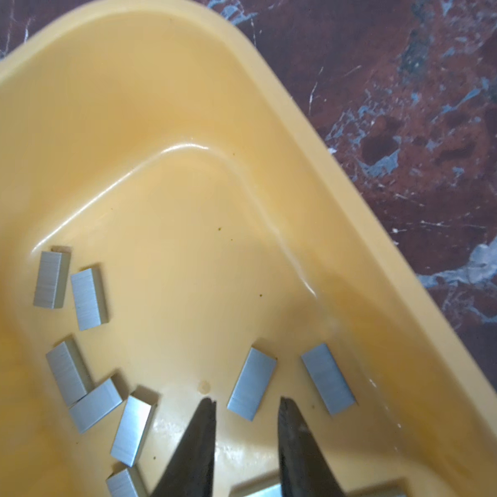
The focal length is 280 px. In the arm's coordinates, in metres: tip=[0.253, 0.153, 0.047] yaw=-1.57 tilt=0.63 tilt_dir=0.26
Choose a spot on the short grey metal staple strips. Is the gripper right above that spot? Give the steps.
Short grey metal staple strips: at (251, 384)
Spot straight below the gripper: (253, 381)
Gap right in the image: about -0.001 m
Gap up in the image: about -0.001 m
Image right, in the arm's axes = (cos(yaw), sin(yaw)) = (cos(-1.57), sin(-1.57)) = (0.001, -1.000)
Image up, in the arm's axes = (-sin(yaw), cos(yaw)) = (1.000, 0.001)
Move = gap right * image right + gap up * image up = -0.001 * (0.001, -1.000) + (-0.001) * (1.000, 0.001) = (-0.001, 0.001) m
Goal = tip + move = (0.253, 0.153) + (-0.001, 0.001) = (0.252, 0.154) m
Distance to move = sqrt((-0.001)^2 + 0.001^2) = 0.001 m
Lined up (within 0.02 m)? 0.001 < 0.02, so yes
